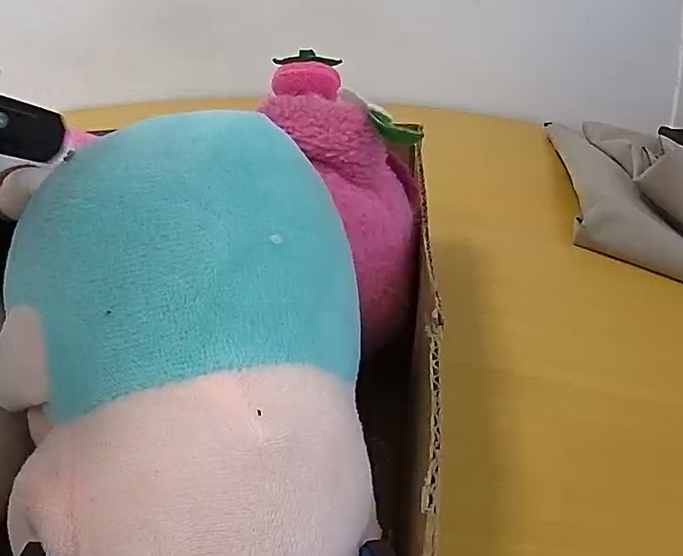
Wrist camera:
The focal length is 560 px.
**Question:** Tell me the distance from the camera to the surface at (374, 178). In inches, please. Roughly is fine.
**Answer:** ~8 inches

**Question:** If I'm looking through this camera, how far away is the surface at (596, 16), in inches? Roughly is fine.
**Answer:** ~25 inches

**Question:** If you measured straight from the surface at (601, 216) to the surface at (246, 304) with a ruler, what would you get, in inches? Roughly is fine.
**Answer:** ~15 inches

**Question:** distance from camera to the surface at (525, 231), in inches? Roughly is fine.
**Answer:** ~17 inches

